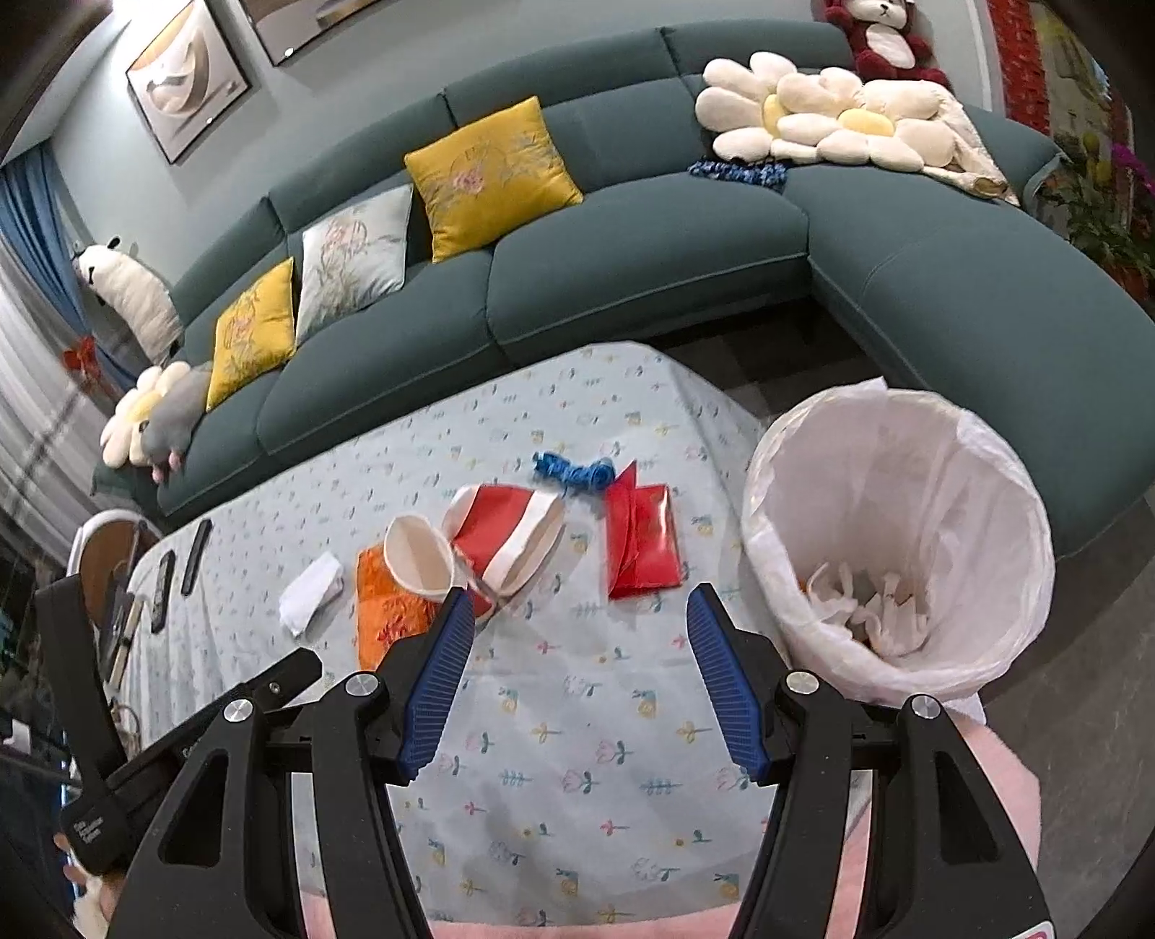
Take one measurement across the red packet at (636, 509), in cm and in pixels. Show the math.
True size ≈ 9.4 cm
Edges: (631, 464), (646, 592)
Size in pixels = √((646 − 631)² + (592 − 464)²) = 129 px
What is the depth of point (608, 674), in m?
0.28
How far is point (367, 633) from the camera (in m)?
0.34
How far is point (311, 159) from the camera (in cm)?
102.4
